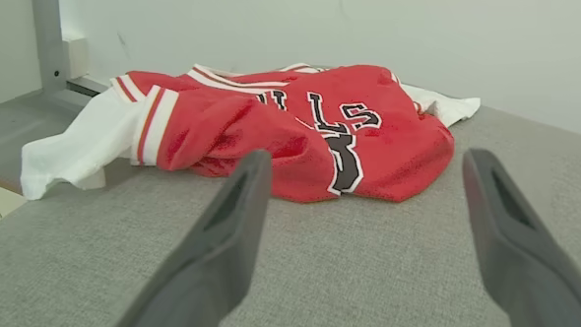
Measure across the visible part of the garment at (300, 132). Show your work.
True size ≈ 25.8 cm
Edges: (67, 130), (450, 134)
Size in the image = √((450 − 67)² + (134 − 130)²) = 383 px
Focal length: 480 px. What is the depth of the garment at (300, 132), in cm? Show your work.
Depth = focal length × true size ÷ size in the image = 480 × 25.8 ÷ 383 = 32.3 cm
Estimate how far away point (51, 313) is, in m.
0.232
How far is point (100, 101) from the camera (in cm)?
33.7
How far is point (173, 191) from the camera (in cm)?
30.8
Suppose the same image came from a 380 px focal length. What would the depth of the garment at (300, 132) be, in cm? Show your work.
Depth = focal length × true size ÷ size in the image = 380 × 25.8 ÷ 383 = 25.6 cm
